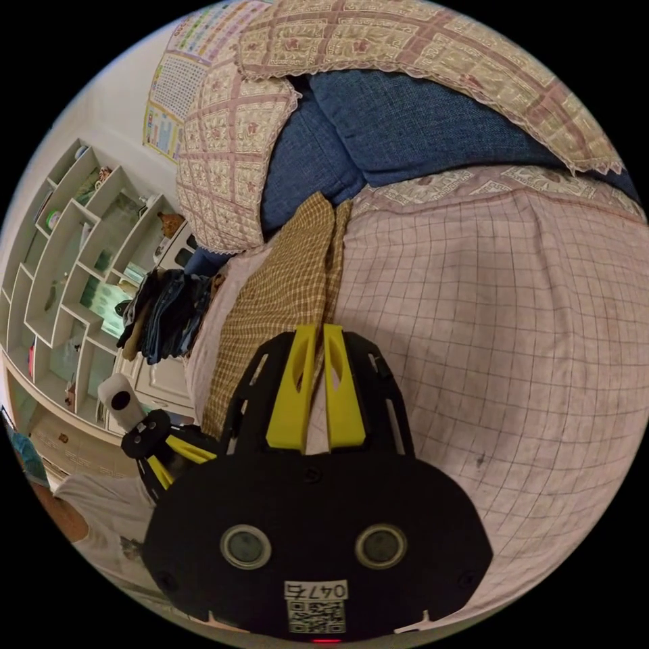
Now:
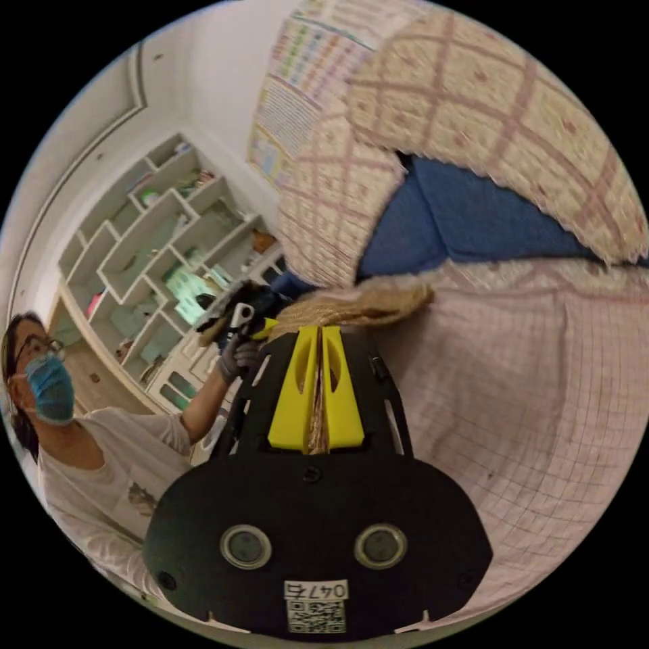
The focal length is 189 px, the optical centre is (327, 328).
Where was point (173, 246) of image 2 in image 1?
[80, 261]
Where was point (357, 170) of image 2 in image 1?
[245, 109]
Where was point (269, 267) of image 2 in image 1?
[181, 249]
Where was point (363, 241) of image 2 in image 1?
[259, 184]
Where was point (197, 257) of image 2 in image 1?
[110, 264]
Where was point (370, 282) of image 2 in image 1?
[281, 234]
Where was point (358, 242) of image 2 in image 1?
[255, 188]
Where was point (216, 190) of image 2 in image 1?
[116, 184]
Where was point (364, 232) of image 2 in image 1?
[258, 174]
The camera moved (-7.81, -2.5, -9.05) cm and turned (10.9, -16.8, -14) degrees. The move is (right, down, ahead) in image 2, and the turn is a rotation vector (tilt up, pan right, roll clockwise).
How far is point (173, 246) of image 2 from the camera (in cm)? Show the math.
Match in image 1: (80, 261)
Lens distortion: too large to triangulate
Depth: about 141.9 cm
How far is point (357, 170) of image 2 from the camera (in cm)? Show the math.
Match in image 1: (245, 109)
Lens distortion: too large to triangulate
Depth: about 46.8 cm
